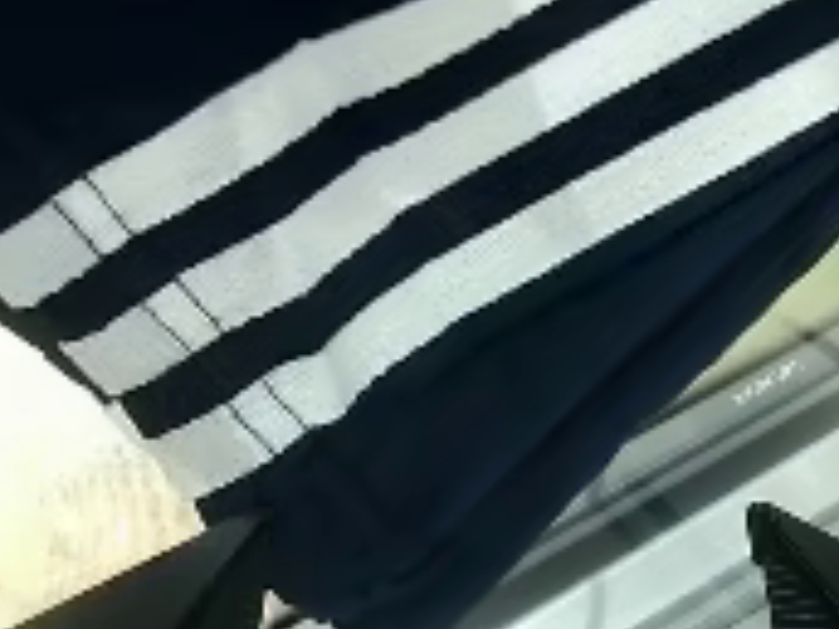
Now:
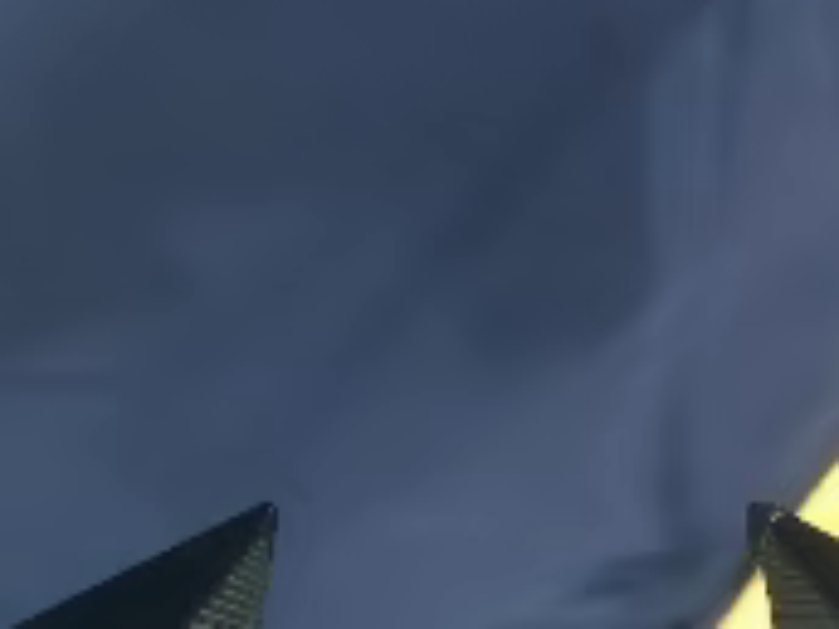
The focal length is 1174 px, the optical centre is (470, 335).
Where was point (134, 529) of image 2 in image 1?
out of view
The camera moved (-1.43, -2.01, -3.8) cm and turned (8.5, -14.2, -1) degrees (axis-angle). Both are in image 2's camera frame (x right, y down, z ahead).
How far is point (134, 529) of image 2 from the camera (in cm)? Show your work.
Match in image 1: out of view, so can't triangulate
Depth ≈ 22.2 cm
